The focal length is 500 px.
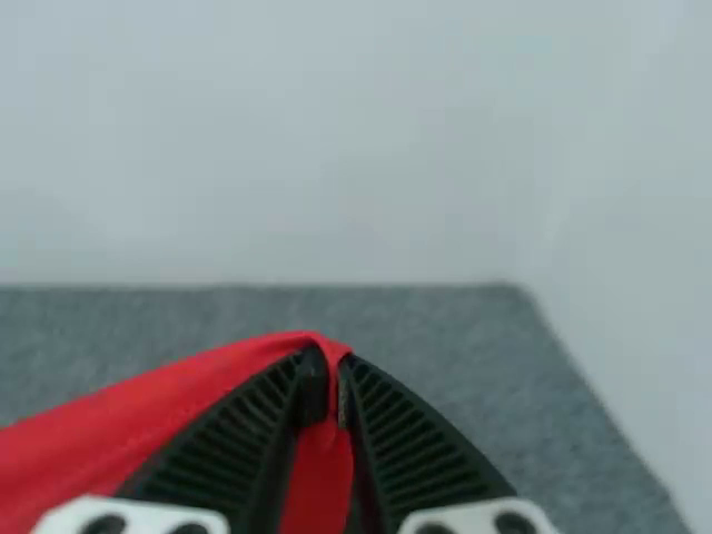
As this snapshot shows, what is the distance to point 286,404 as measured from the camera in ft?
0.35

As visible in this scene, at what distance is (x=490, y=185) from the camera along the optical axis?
59.6 cm

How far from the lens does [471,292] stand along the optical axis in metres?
0.67

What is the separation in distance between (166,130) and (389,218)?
0.26m

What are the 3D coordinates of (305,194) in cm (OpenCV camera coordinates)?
(-6.5, -7.8, 53.1)

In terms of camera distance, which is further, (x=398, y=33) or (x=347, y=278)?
(x=347, y=278)

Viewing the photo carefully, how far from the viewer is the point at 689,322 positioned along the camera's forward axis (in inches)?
19.46

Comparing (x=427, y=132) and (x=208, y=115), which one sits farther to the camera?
(x=427, y=132)

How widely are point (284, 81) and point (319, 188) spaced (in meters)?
0.12

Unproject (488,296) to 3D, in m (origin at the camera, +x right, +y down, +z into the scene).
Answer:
(0.163, 0.039, 0.668)

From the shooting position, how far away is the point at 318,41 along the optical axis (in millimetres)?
427

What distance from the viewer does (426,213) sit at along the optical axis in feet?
1.97

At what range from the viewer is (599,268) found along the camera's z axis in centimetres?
59.8

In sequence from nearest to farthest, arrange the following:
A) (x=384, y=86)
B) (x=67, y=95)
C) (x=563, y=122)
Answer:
(x=67, y=95)
(x=384, y=86)
(x=563, y=122)

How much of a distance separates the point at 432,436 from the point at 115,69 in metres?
0.41

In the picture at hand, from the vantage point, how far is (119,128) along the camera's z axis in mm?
431

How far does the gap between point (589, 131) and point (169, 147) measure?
44.9 cm

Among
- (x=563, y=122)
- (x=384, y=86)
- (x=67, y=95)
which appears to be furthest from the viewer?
(x=563, y=122)

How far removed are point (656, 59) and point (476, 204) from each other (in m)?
0.23

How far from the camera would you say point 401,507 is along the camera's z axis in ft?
0.26

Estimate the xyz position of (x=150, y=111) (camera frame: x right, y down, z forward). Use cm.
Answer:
(-18.3, -13.2, 42.8)

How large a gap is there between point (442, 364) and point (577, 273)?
21.9 centimetres

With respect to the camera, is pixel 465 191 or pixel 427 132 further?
pixel 465 191
